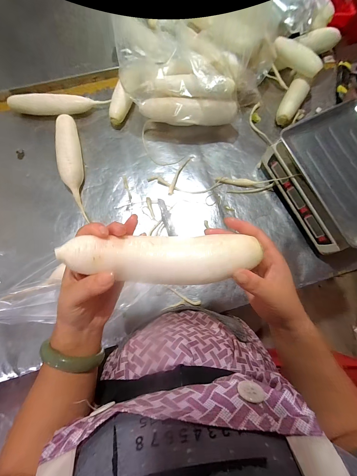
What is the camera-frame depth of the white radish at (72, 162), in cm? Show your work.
Opposite edges: (70, 115), (85, 220)
Real size across the view: about 29.5 cm
Size in pixels = sqrt((85 - 70)^2 + (220 - 115)^2) = 106 px
Focal length: about 220 px
Distance from the camera = focal length * real size / size in pixels = 220 * 29.5 / 106 = 61.2 cm
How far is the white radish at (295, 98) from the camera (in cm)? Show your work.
Opposite edges: (305, 78), (278, 126)
Real size across the view: about 17.1 cm
Size in pixels = sqrt((305 - 278)^2 + (126 - 78)^2) = 55 px
Distance from the camera = focal length * real size / size in pixels = 220 * 17.1 / 55 = 68.4 cm
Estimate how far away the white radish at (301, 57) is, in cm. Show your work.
Opposite edges: (274, 43), (322, 68)
Real size across the view: about 15.6 cm
Size in pixels = sqrt((322 - 274)^2 + (68 - 43)^2) = 54 px
Distance from the camera = focal length * real size / size in pixels = 220 * 15.6 / 54 = 63.6 cm
